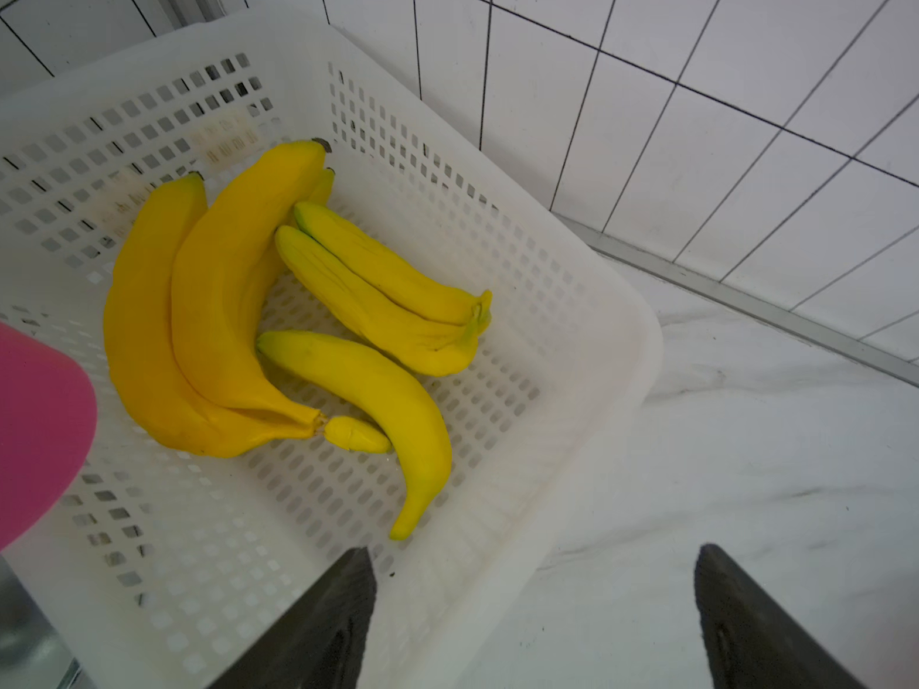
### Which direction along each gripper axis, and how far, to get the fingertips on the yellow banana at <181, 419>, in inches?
Left 7.2in / down 1.8in / forward 4.4in

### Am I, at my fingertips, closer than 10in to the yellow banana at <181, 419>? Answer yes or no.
Yes

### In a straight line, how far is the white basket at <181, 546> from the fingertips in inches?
Approx. 7.2in

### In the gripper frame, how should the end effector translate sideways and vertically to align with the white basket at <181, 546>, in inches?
Left 6.2in / down 3.0in

